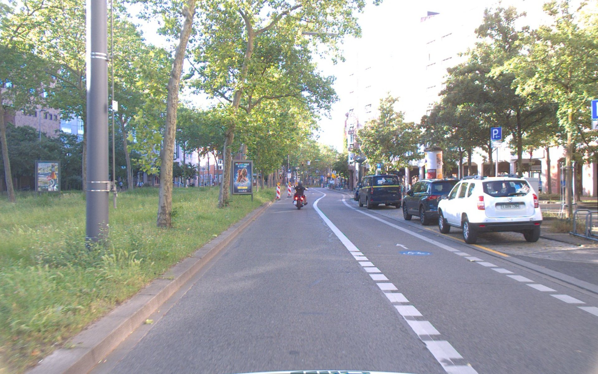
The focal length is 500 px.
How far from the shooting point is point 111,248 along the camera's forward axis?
314 inches

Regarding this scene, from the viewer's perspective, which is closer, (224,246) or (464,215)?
(224,246)

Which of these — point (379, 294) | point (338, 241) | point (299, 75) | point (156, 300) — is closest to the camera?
point (156, 300)

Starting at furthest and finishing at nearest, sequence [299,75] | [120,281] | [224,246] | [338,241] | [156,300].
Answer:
[299,75] > [338,241] > [224,246] > [120,281] > [156,300]

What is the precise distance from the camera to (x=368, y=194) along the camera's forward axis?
98.8 ft

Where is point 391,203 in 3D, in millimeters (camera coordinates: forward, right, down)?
(30358, 5290, 1092)

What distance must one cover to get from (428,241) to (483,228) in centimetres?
141

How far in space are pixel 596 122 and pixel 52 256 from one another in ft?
37.2

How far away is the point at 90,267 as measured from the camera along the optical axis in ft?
24.0

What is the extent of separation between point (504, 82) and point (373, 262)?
11.8m

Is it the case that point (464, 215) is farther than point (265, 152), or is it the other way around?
point (265, 152)

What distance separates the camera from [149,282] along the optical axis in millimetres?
6698

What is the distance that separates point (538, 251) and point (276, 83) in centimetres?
2676

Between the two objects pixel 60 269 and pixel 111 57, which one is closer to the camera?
pixel 60 269

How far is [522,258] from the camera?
10.1 m

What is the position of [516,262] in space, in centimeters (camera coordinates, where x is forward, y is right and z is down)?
(977, 413, 145)

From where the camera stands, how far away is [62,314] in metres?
4.67

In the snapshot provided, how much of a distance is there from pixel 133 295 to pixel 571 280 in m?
6.56

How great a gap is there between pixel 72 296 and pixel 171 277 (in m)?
1.88

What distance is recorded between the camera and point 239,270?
8.61 m

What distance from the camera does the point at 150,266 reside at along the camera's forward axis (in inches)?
288

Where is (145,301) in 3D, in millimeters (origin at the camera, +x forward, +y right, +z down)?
(5748, -1810, 1284)

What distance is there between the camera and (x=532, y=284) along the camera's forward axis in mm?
7641
